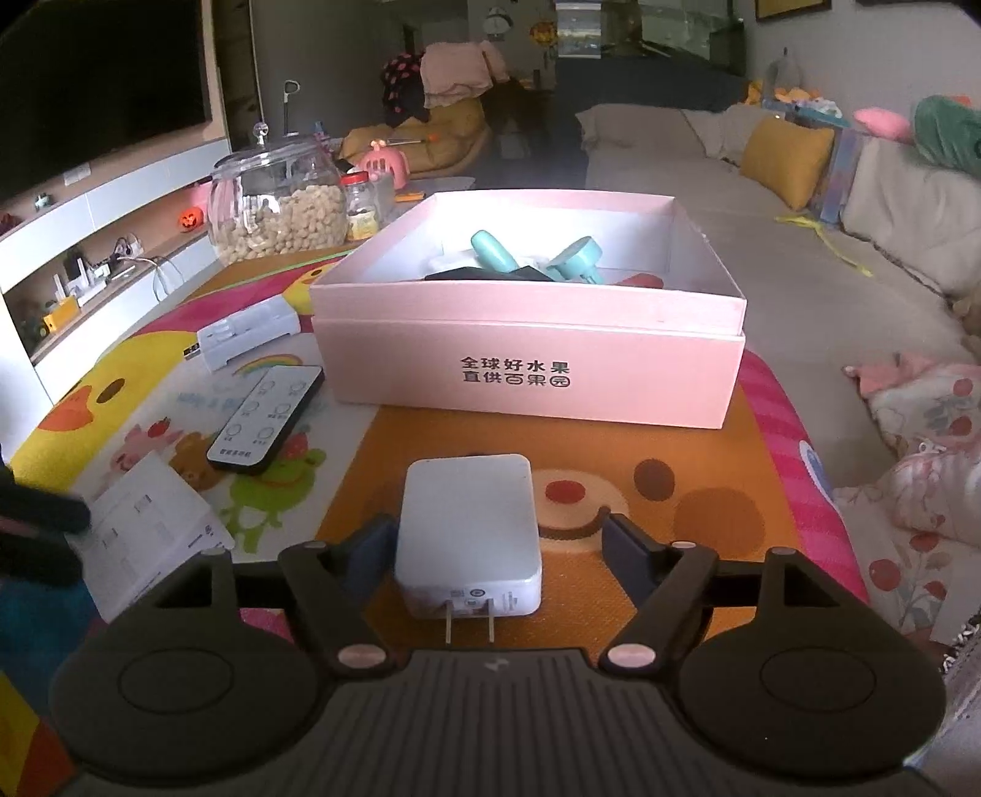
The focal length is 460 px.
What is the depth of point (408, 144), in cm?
183.0
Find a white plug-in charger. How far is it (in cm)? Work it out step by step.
Pixel: (469, 531)
Edges: (397, 544), (539, 536)
Apparent span = √((539 - 397)² + (544 - 536)²) = 142 px
Real span ≈ 4.1 cm
Depth = focal length · real span / apparent span = 460 · 4.1 / 142 = 13.3 cm
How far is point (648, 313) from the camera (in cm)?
17.0
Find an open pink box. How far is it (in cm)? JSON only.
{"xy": [527, 374], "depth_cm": 20.5}
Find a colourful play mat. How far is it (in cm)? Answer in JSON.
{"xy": [674, 491], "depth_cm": 17.5}
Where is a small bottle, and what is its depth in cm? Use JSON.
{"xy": [362, 206], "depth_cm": 86.1}
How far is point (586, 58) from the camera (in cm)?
163.0
